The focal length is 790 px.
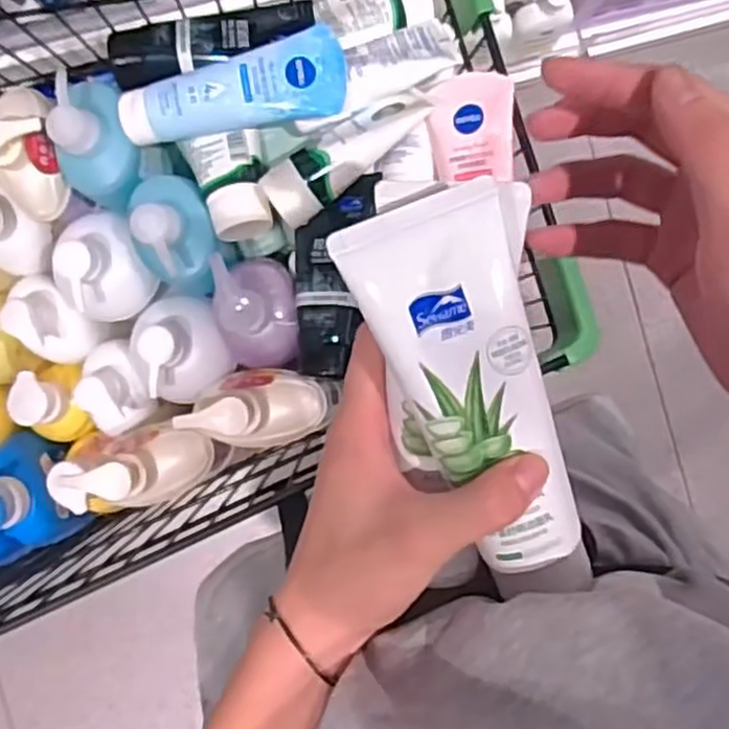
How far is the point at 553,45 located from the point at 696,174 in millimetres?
1034

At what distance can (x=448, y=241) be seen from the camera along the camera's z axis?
0.28 metres

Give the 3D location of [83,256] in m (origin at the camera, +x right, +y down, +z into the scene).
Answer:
(-0.222, -0.085, 0.616)

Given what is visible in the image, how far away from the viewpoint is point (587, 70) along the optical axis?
271mm

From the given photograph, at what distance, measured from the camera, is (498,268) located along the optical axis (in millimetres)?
281

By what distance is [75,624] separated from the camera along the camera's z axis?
4.154 ft

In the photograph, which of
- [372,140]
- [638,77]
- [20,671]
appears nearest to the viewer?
[638,77]

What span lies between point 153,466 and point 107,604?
0.77m

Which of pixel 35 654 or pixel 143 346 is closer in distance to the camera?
pixel 143 346

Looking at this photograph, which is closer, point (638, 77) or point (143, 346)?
point (638, 77)

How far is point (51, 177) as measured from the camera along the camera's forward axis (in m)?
0.64

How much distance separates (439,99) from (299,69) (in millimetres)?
107

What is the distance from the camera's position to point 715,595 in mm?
294

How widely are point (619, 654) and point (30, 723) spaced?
126.7 cm

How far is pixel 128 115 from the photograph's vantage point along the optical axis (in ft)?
1.97

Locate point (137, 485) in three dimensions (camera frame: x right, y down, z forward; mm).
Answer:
(-173, 92, 593)

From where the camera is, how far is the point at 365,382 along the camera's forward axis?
316 millimetres

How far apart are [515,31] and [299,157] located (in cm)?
63.4

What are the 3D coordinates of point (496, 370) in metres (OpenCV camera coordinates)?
(0.047, 0.002, 0.283)

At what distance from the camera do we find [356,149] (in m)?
0.59

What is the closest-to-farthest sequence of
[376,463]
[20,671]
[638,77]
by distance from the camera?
[638,77] → [376,463] → [20,671]

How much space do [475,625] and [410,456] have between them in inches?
2.71

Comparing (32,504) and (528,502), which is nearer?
(528,502)
